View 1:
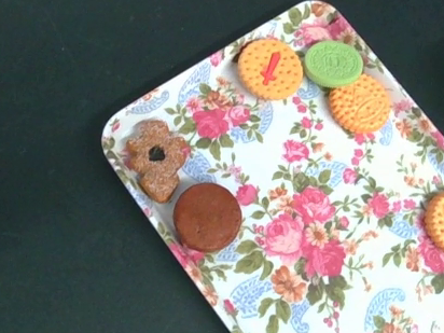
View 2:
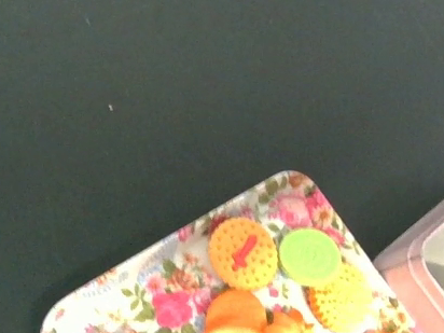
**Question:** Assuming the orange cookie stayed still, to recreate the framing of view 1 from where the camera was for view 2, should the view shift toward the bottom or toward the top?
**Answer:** toward the bottom

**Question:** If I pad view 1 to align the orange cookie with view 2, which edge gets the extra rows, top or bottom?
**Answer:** top

